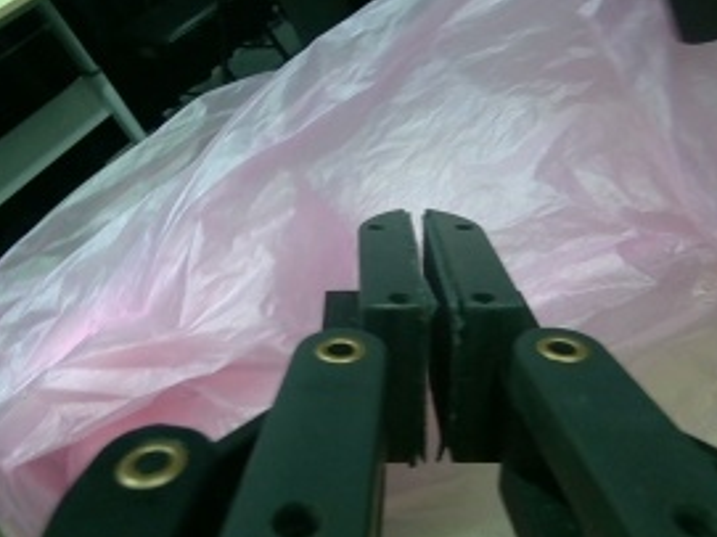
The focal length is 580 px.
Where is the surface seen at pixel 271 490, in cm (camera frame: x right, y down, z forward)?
(-0.8, 2.0, 5.3)

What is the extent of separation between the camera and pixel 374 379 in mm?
67

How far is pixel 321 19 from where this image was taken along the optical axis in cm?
144.7

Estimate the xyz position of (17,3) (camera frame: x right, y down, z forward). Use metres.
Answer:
(-0.788, -0.612, 1.317)

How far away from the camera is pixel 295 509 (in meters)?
0.052

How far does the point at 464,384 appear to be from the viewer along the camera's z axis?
80 mm

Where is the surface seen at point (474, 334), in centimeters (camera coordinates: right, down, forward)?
(1.6, 0.9, 7.8)

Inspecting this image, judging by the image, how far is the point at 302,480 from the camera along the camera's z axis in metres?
0.054

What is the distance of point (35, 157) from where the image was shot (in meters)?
1.806

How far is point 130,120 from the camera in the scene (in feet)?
6.437

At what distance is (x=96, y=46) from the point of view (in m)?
1.902

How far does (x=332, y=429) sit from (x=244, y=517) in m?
0.014

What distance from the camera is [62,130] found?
6.084 ft
